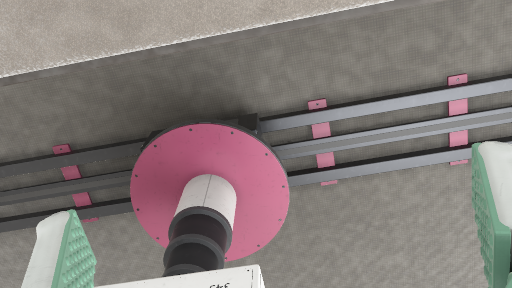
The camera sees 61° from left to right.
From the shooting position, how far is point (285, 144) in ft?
4.81

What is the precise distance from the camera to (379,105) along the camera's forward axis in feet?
4.54

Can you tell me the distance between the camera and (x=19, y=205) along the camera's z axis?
1622 mm

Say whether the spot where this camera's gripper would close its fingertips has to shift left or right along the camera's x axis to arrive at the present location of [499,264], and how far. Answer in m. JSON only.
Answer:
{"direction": "right", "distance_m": 0.054}

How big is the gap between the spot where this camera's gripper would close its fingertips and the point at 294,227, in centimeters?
150.5

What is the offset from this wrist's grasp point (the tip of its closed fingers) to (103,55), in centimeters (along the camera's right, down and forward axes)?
(-22.9, -15.2, 48.1)

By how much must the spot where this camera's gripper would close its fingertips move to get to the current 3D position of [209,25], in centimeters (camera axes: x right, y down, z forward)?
(-7.1, -18.9, 45.4)

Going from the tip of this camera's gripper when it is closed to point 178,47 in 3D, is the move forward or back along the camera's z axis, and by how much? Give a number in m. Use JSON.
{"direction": "forward", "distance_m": 0.515}

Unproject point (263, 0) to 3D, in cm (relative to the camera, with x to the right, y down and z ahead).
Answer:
(1.0, -19.6, 59.6)

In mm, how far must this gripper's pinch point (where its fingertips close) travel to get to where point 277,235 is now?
1523

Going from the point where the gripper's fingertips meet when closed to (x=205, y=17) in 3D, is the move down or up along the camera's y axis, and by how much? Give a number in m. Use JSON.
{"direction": "up", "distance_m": 0.199}

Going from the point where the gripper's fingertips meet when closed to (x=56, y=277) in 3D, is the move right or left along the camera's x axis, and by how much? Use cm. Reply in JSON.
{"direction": "left", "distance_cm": 6.1}

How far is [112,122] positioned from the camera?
58.19 inches

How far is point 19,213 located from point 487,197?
181.0cm

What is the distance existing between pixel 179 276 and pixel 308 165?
0.85 meters

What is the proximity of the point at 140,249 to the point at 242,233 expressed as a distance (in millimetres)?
557

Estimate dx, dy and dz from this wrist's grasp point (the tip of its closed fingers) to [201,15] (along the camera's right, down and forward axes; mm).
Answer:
(-81, -201, 449)

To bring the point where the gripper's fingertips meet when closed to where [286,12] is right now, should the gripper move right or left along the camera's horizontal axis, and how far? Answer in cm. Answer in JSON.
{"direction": "right", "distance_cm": 3.7}

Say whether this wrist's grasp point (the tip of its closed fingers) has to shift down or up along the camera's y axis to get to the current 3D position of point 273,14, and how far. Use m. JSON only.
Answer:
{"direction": "up", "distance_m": 0.202}

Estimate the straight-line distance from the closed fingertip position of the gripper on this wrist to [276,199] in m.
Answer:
1.13
